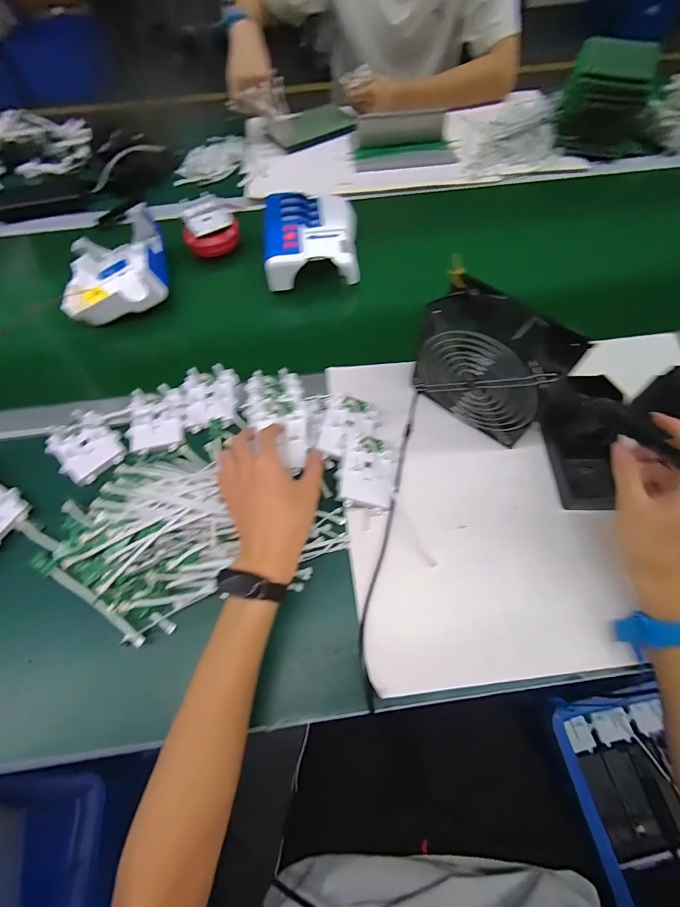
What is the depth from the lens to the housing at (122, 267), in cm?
59.9
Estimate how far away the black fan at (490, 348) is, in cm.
43.5
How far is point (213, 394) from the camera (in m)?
0.50
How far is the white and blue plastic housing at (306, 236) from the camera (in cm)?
62.1
